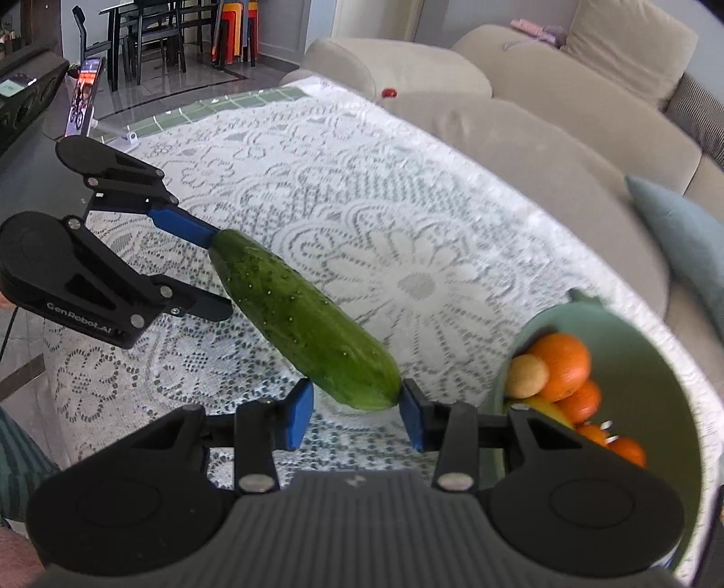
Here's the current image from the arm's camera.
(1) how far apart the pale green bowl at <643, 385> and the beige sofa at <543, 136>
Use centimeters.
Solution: 70.6 centimeters
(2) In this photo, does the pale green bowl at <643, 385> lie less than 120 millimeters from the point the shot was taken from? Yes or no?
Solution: no
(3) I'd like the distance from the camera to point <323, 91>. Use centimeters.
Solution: 58.9 centimeters
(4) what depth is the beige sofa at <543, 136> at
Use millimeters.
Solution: 657 millimeters
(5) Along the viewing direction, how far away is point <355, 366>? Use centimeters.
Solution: 12.9 centimeters
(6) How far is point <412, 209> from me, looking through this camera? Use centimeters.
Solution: 36.1 centimeters
